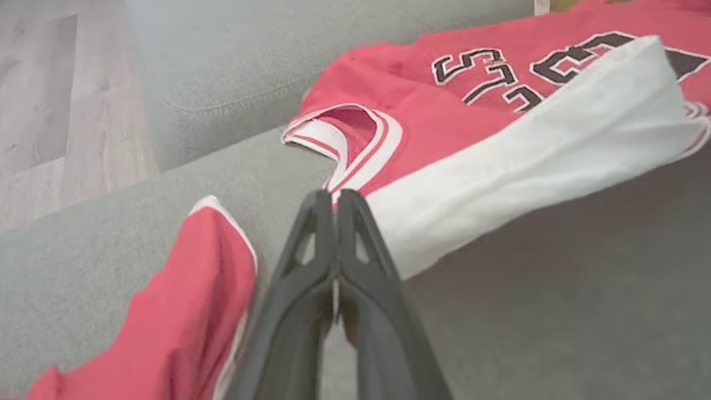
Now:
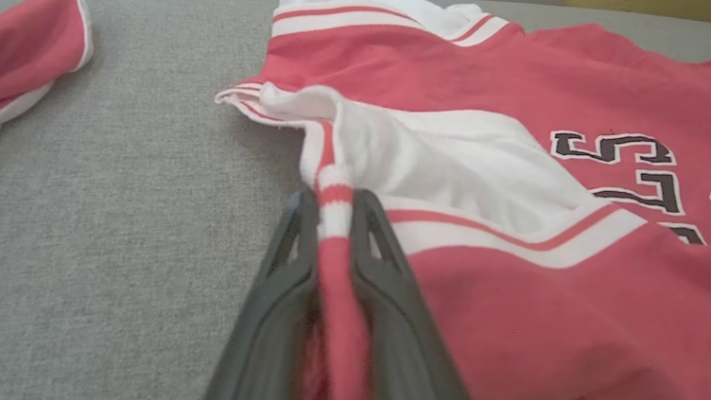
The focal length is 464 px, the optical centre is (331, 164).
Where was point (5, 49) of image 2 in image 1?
[216, 292]
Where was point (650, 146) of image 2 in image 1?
moved
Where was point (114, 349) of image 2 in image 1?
out of view
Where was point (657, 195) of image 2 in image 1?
moved
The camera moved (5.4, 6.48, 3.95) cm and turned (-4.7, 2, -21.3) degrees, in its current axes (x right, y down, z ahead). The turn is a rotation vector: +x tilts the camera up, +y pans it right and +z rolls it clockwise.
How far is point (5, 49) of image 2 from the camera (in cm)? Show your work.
In image 1: (216, 292)
Lens distortion: too large to triangulate
Depth by eye ≈ 18.4 cm
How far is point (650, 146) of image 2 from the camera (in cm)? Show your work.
In image 1: it moved, so can't triangulate
Depth by eye ≈ 22.9 cm
